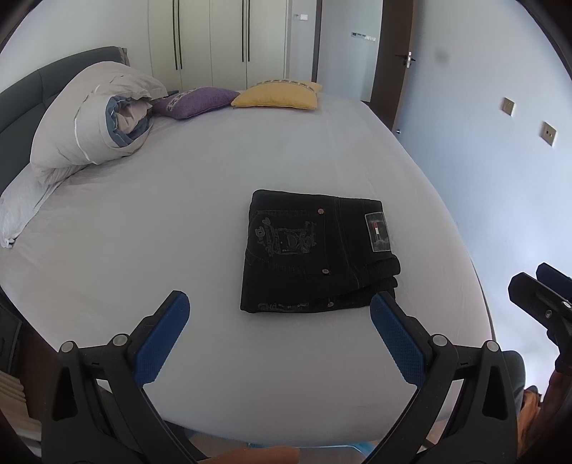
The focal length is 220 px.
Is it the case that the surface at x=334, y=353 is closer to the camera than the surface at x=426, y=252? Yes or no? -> Yes
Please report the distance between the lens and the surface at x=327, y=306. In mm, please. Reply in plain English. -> I'd say 307 millimetres.
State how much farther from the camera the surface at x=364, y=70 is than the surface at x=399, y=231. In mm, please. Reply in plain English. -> 1956 millimetres more distance.
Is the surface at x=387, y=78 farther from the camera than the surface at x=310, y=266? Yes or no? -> Yes
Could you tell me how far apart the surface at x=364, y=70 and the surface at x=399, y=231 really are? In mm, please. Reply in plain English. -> About 3208 millimetres.
